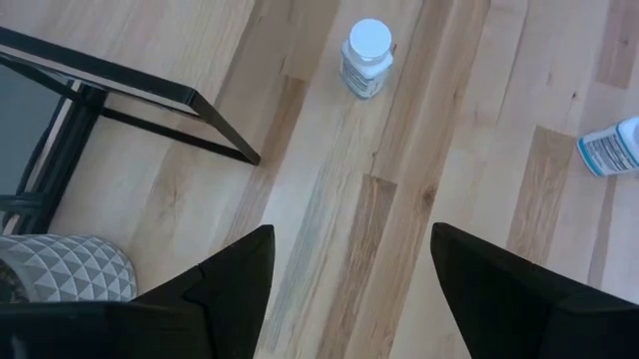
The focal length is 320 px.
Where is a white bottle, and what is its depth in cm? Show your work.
Pixel: (366, 56)
Opposite edges: (342, 59), (392, 59)
Size in the image = 392 - 342 = 50 px
True size: about 4.9 cm
Depth = focal length * true size / size in the image = 320 * 4.9 / 50 = 31.4 cm
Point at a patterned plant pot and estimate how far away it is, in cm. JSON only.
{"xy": [72, 268], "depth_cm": 26.9}
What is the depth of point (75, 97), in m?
0.346
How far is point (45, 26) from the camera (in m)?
0.234
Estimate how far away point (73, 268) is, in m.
0.270
